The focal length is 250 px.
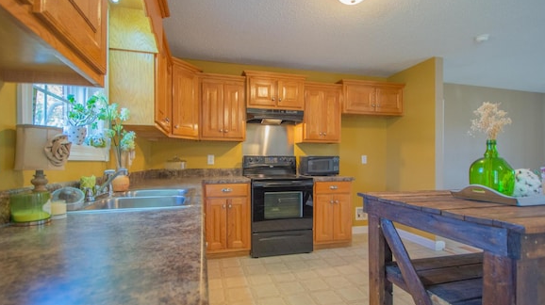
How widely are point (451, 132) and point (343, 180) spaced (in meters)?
2.40

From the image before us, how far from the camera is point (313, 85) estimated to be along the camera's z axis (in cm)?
328

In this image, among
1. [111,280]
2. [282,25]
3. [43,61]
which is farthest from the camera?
[282,25]

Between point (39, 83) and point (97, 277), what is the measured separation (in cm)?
74

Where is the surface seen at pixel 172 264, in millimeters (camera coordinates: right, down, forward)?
(-218, 244, 526)

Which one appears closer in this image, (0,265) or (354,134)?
(0,265)

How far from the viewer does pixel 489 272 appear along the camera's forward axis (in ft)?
2.70

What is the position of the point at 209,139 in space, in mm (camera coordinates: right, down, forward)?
(-768, -154, 2996)

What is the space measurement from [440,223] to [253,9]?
6.74 ft

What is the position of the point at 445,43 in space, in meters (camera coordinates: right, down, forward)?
(1.87, -1.18, 2.76)

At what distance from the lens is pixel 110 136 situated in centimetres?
159

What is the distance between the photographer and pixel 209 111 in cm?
295

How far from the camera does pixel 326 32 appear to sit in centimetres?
249

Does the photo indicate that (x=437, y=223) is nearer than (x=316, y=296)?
Yes

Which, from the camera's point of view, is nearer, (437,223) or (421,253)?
(437,223)

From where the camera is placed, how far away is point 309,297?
1934 mm

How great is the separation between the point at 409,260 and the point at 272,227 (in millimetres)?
1786

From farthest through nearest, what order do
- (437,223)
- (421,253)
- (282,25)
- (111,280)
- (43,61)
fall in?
(421,253) → (282,25) → (437,223) → (43,61) → (111,280)

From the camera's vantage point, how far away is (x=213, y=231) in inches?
105

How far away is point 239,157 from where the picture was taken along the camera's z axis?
3.32 metres

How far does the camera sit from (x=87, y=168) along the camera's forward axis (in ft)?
4.92

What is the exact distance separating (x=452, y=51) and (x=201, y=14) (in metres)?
2.81

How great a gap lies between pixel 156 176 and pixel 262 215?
1.37 meters
